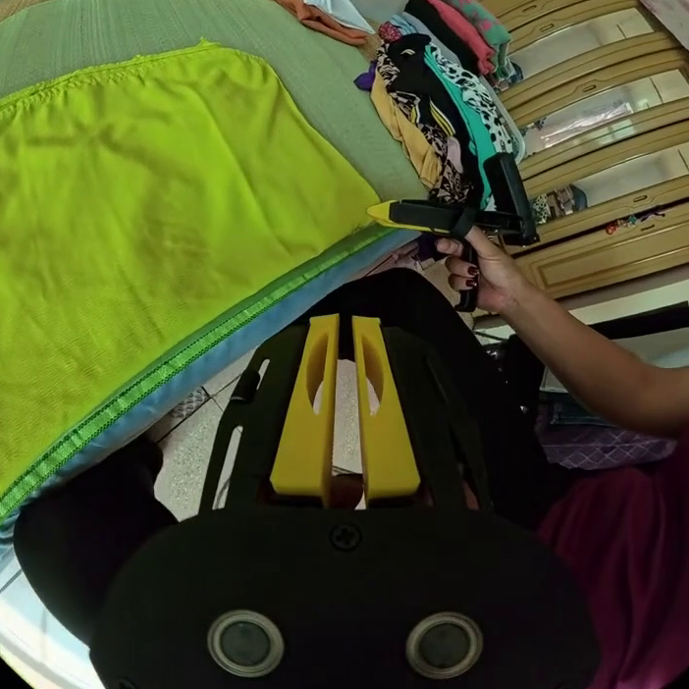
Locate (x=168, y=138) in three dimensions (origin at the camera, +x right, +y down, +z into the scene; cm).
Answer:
(-17.3, -19.7, 18.7)

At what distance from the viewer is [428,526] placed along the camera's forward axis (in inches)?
1.96

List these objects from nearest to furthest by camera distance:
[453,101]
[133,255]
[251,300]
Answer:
[133,255] → [251,300] → [453,101]

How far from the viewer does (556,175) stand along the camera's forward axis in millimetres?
1075

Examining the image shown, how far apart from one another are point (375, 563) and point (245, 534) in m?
0.027

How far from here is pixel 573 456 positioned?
0.531 metres

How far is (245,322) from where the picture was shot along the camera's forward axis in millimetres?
224

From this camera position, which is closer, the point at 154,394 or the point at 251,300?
the point at 154,394

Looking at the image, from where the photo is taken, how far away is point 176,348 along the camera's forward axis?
7.39 inches

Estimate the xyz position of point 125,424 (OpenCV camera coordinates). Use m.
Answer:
(-0.165, 0.062, 0.163)

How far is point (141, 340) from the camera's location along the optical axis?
0.170 m

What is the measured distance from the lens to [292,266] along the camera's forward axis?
0.859 feet

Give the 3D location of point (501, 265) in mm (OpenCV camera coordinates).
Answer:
(172, -85, 264)

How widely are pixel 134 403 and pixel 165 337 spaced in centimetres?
5.6

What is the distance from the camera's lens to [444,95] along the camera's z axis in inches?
17.07

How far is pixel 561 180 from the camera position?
3.521 ft

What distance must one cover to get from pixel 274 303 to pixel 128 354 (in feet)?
0.430

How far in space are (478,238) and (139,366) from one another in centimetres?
32.8

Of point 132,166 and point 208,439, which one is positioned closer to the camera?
point 132,166

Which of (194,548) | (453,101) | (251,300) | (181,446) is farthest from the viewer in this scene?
(181,446)

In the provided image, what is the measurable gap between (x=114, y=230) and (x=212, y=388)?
66.9 centimetres

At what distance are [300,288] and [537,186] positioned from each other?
1714 millimetres
